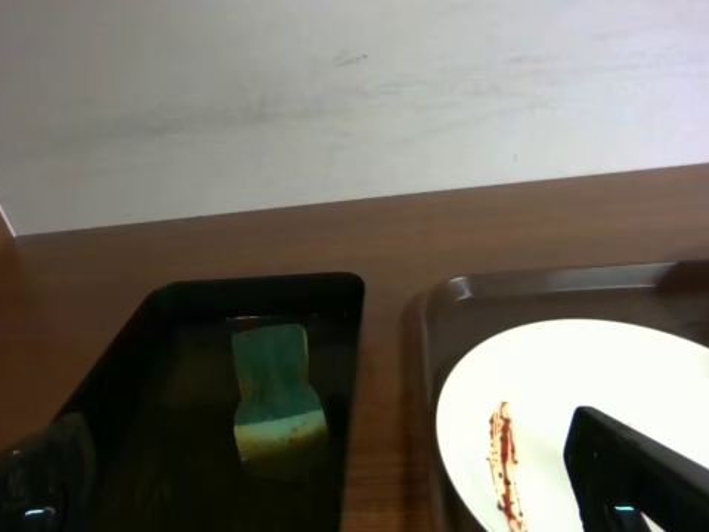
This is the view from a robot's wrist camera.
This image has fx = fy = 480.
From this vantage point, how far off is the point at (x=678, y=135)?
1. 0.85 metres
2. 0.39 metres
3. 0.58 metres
3
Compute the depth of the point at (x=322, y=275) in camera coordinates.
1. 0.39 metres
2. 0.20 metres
1
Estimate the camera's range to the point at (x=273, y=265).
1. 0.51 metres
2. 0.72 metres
1
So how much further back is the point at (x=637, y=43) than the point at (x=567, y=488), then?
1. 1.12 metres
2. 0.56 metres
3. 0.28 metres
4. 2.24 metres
3
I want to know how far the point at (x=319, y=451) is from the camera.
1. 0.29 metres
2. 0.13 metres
1
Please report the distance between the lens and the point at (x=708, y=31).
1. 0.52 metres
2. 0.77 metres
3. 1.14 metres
1
